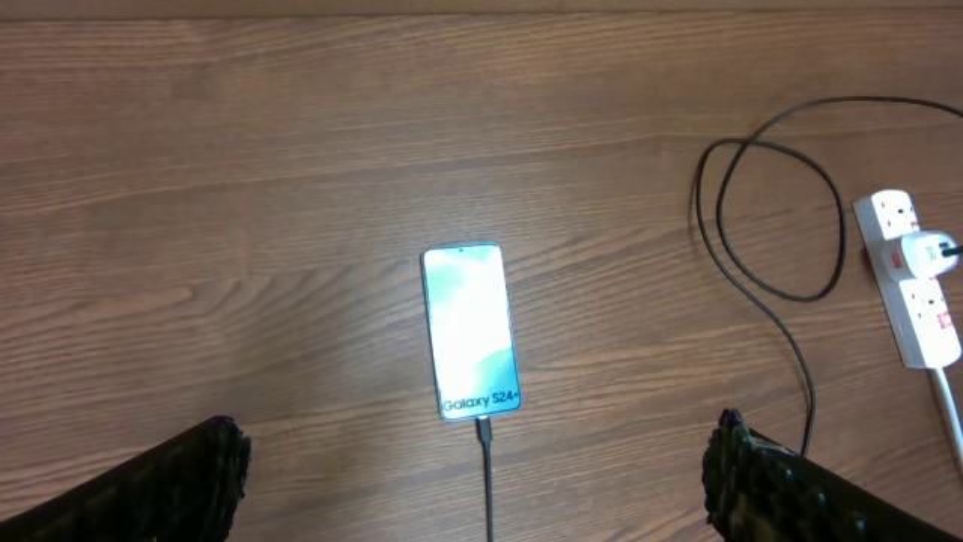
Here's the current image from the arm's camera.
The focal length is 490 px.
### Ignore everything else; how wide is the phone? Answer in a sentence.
The real-world width of the phone is close to 7.4 centimetres.

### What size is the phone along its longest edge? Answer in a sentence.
The span of the phone along its longest direction is 15.6 centimetres.

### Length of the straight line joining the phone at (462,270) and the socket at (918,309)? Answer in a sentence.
The Euclidean distance from the phone at (462,270) to the socket at (918,309) measures 52.2 centimetres.

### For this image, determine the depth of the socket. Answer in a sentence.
Judging by eye, the socket is 54.8 centimetres from the camera.

